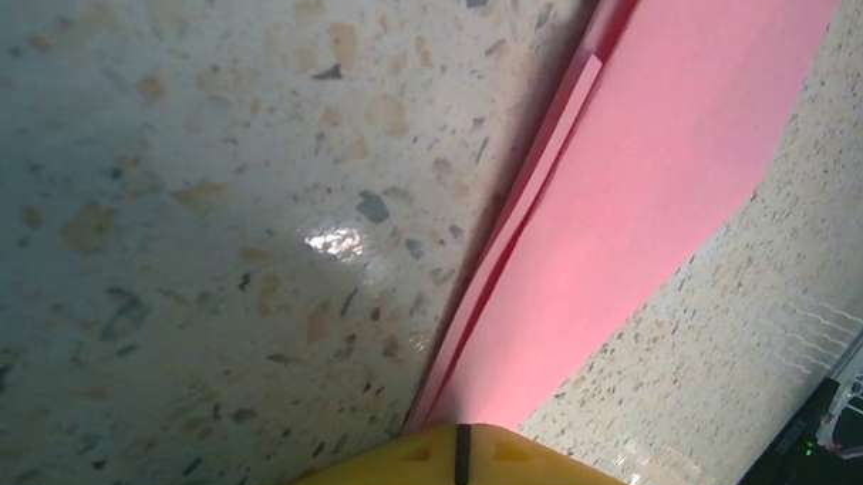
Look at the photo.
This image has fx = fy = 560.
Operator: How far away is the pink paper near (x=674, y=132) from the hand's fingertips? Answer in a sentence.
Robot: The pink paper near (x=674, y=132) is located 0.070 metres from the end effector's fingertips.
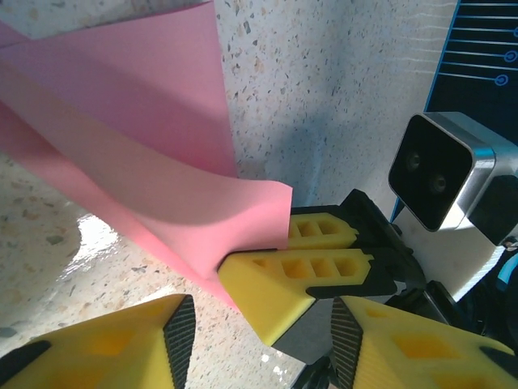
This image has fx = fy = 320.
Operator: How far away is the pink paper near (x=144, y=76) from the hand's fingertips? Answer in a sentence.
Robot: The pink paper near (x=144, y=76) is located 0.077 metres from the end effector's fingertips.
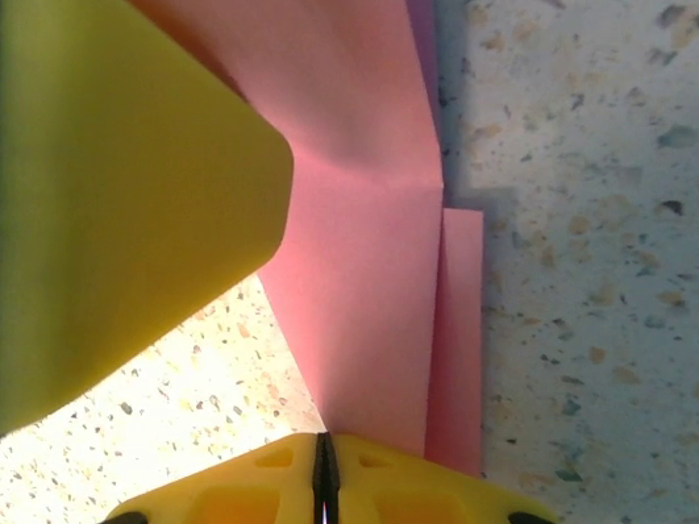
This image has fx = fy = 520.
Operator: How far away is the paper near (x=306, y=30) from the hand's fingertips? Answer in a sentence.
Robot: The paper near (x=306, y=30) is located 0.071 metres from the end effector's fingertips.
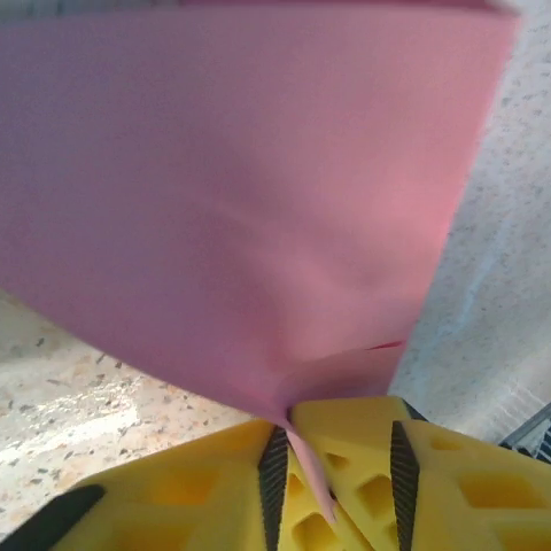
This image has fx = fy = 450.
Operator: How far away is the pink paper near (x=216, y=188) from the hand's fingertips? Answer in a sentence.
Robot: The pink paper near (x=216, y=188) is located 0.058 metres from the end effector's fingertips.
